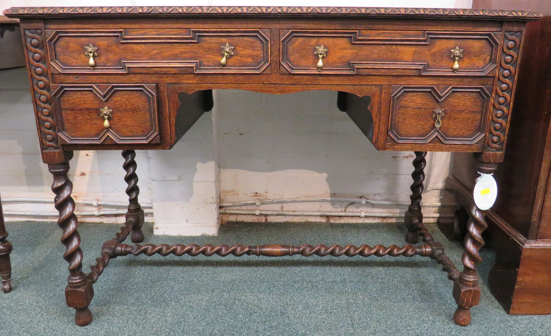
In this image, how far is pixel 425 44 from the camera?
4.26 feet

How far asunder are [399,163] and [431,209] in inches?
15.0

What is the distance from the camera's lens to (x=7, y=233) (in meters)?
1.76

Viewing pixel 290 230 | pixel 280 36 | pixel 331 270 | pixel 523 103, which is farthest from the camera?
pixel 290 230

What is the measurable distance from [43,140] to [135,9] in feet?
1.84

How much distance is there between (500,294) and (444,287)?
225mm

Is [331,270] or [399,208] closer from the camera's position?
[331,270]

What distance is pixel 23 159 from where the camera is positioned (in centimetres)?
232

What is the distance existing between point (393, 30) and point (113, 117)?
3.26ft

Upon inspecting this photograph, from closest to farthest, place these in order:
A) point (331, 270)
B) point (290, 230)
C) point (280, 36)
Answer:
1. point (280, 36)
2. point (331, 270)
3. point (290, 230)

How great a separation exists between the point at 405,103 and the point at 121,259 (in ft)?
5.12

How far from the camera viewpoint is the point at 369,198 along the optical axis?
241cm

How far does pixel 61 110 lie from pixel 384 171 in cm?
172

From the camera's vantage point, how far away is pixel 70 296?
1512mm

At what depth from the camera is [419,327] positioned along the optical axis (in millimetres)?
1535

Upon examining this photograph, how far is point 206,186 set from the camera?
7.24 ft

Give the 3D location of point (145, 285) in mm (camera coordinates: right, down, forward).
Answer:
(-594, 537, 1794)

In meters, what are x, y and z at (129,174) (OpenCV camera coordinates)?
(-0.77, 0.03, 2.07)

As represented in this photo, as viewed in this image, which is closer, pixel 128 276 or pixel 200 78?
pixel 200 78

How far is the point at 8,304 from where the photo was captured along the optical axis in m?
1.67

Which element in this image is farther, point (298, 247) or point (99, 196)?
point (99, 196)

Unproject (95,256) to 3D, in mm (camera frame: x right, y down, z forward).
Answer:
(-943, 463, 2047)

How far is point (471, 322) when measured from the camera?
1574 mm
